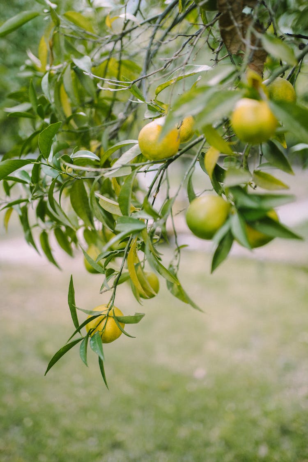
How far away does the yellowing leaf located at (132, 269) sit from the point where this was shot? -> 82.3 cm.
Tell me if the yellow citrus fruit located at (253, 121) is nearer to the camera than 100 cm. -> Yep
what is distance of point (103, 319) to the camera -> About 85.8 cm from the camera.
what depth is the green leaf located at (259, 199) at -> It's roughly 65.3 cm from the lens.
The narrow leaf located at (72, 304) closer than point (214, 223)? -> Nope
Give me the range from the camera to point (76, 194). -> Maybe 101.4 cm.
